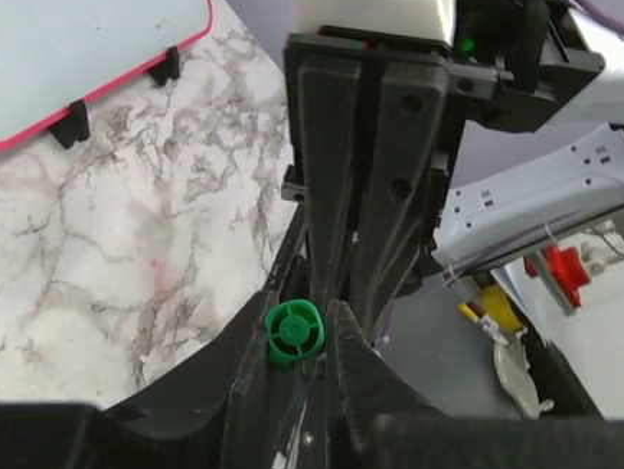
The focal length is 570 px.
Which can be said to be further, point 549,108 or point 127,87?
point 127,87

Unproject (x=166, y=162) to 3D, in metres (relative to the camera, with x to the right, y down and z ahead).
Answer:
(-0.136, -0.067, 0.529)

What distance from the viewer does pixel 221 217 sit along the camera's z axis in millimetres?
558

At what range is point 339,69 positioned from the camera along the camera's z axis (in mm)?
197

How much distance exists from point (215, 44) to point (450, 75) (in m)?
0.536

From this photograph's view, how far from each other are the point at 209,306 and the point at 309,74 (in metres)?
0.333

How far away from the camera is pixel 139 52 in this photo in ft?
1.653

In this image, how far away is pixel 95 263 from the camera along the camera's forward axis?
423 mm

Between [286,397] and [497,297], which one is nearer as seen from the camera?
[286,397]

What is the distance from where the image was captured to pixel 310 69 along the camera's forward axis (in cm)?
19.7

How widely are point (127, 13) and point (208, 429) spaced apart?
49.4 cm

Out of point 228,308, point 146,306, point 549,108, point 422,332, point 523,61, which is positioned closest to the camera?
point 523,61

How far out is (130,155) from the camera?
19.56 inches

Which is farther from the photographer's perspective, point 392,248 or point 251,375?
point 392,248

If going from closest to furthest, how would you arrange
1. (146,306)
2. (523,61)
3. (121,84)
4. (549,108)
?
1. (523,61)
2. (549,108)
3. (146,306)
4. (121,84)

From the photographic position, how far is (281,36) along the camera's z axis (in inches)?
30.83

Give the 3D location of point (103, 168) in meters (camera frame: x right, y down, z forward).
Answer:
(-0.172, -0.055, 0.466)

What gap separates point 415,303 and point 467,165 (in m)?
0.224

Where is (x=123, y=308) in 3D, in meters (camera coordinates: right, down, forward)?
(-0.142, 0.055, 0.425)

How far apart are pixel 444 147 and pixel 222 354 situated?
16.2 cm

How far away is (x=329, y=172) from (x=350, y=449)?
0.174m

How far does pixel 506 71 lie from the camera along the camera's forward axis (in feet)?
0.999

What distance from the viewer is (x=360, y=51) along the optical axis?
0.200m
